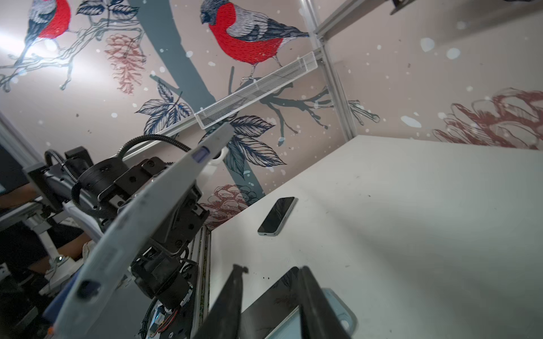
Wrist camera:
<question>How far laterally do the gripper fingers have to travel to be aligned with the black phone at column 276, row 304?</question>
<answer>Right: 0.5 inches.</answer>
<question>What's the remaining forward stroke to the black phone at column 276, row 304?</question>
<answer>Approx. 5.6 inches.</answer>
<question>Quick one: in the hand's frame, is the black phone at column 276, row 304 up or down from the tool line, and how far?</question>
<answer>Down: 10.9 inches.</answer>
